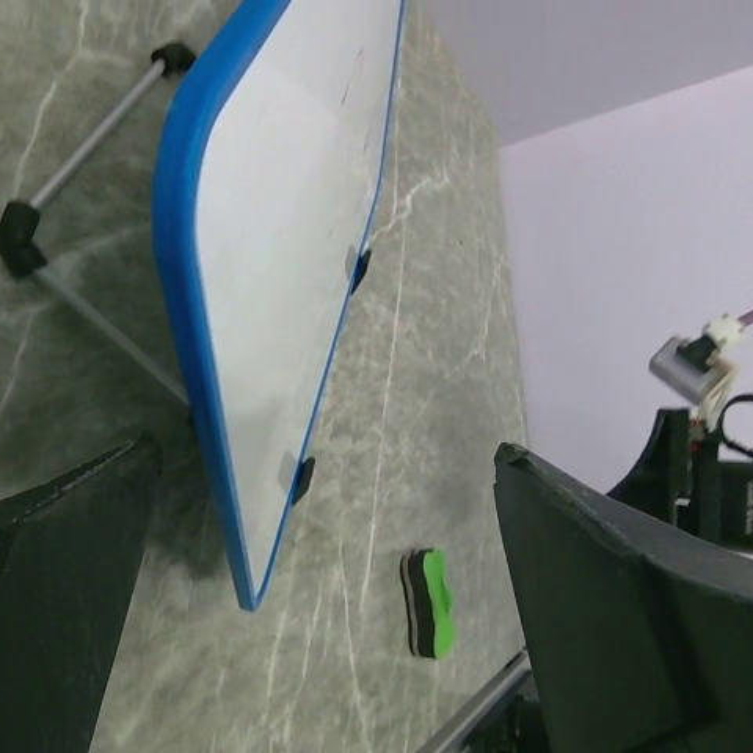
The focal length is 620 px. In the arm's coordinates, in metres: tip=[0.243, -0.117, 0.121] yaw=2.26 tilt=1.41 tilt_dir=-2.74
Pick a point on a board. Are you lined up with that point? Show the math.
Board: pixel (276, 126)
Going straight down, the gripper lands at: (245, 463)
Gap right in the image ≈ -0.043 m (measured in the arm's xy plane; from this camera angle, the point appears right of the landing spot)
Gap up in the image ≈ 0.060 m
Image right, in the arm's axes = (cos(yaw), sin(yaw)) = (cos(2.26), sin(2.26)) = (-0.636, 0.772)
Image up, in the arm's axes = (-sin(yaw), cos(yaw)) = (-0.772, -0.636)
Move = gap right × image right + gap up × image up = -0.043 × (-0.636, 0.772) + 0.060 × (-0.772, -0.636) = (-0.019, -0.071) m
Target = tip + move = (0.243, -0.117) + (-0.019, -0.071) = (0.224, -0.188) m
Distance to move = √((-0.019)² + (-0.071)²) = 0.073 m
Lined up (within 0.02 m)? 0.073 ≥ 0.02, so no
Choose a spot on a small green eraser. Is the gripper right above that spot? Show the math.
Small green eraser: pixel (422, 565)
Going straight down, the gripper lands at: (245, 463)
Gap right in the image ≈ 0.290 m
Gap up in the image ≈ -0.003 m
Image right, in the arm's axes = (cos(yaw), sin(yaw)) = (cos(2.26), sin(2.26)) = (-0.636, 0.772)
Image up, in the arm's axes = (-sin(yaw), cos(yaw)) = (-0.772, -0.636)
Move = gap right × image right + gap up × image up = 0.290 × (-0.636, 0.772) + (-0.003) × (-0.772, -0.636) = (-0.182, 0.226) m
Target = tip + move = (0.243, -0.117) + (-0.182, 0.226) = (0.061, 0.109) m
Distance to move = √((-0.182)² + 0.226²) = 0.290 m
Lined up (within 0.02 m)? 0.290 ≥ 0.02, so no
